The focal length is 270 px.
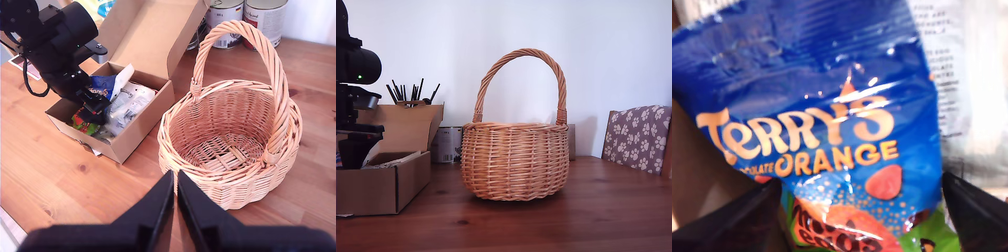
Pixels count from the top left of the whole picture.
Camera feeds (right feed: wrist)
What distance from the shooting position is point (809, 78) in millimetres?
98

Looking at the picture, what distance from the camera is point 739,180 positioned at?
149 millimetres

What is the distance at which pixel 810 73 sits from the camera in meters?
0.097

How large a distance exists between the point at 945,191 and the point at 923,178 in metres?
0.028

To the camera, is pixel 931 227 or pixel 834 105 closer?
pixel 834 105

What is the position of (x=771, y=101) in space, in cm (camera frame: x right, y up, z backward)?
(-2.6, 0.9, -10.5)

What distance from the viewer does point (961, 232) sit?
11.2 centimetres

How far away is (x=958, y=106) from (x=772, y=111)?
0.075 m

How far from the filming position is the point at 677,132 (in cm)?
12.2

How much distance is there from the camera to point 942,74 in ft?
0.364

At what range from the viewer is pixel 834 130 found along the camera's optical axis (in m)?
0.103

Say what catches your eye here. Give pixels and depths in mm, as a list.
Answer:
- dark blue bag (818, 96): 99 mm

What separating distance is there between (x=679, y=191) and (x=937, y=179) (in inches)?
4.18

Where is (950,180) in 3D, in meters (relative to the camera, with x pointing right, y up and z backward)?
(0.049, -0.024, -0.119)

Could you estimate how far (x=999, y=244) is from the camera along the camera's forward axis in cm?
8.7

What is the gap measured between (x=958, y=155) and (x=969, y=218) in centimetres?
2.6
